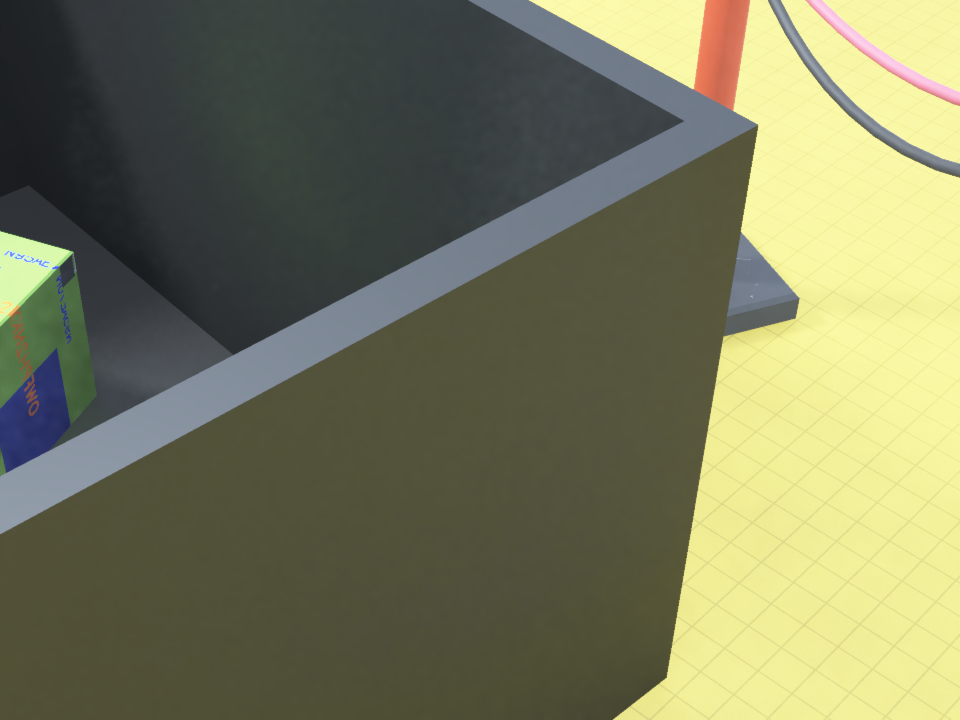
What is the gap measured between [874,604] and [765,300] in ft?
0.511

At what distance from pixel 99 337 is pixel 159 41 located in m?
0.137

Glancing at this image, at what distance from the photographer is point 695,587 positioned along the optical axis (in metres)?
0.587

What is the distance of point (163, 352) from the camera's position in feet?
2.200

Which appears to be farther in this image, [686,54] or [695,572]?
[686,54]

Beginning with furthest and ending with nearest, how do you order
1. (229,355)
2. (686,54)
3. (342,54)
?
(686,54) → (229,355) → (342,54)

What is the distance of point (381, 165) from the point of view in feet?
1.726

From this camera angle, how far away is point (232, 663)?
372 millimetres

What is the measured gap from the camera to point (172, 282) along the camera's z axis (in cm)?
68.5

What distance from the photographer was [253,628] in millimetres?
370

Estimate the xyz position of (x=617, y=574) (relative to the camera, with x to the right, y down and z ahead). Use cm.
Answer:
(4.1, 6.4, 48.8)

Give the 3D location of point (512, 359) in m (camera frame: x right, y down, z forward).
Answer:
(0.008, 0.000, 0.388)

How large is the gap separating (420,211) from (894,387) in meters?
0.249

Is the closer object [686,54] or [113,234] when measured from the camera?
[113,234]

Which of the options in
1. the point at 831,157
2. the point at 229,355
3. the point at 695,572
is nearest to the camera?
the point at 695,572

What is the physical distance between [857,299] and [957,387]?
0.065 metres

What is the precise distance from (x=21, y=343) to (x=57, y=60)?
14.8 centimetres

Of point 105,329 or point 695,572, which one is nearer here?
point 695,572

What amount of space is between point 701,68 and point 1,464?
0.304 metres

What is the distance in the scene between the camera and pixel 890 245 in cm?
74.7

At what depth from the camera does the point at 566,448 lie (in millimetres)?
428

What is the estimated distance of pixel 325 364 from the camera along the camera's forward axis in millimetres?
340

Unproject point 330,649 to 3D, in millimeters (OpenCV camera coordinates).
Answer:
(-36, 70, 398)
